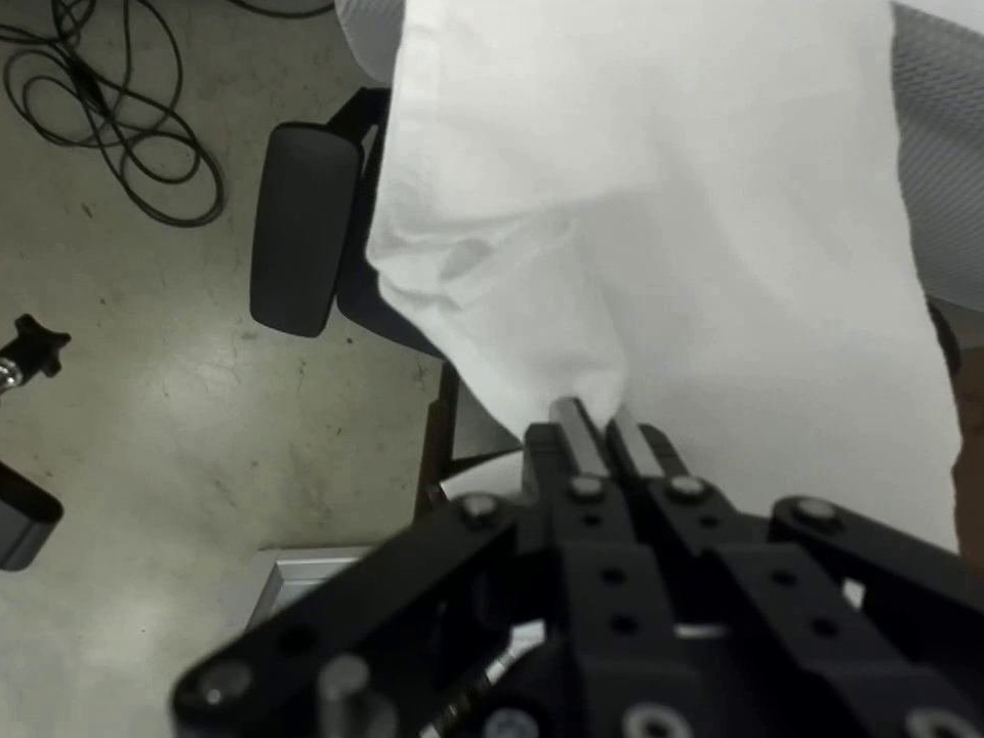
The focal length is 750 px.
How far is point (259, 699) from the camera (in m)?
0.082
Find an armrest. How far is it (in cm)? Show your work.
Pixel: (314, 157)
Opposite edges: (257, 220), (344, 237)
Apparent span = √((344 - 257)² + (237 - 220)²) = 89 px
Physical span ≈ 9.6 cm
Depth = focal length × physical span / apparent span = 750 × 9.6 / 89 = 80.9 cm
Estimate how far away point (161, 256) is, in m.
1.677
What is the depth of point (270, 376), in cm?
180.5
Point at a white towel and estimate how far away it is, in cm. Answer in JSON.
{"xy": [638, 247], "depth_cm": 19.0}
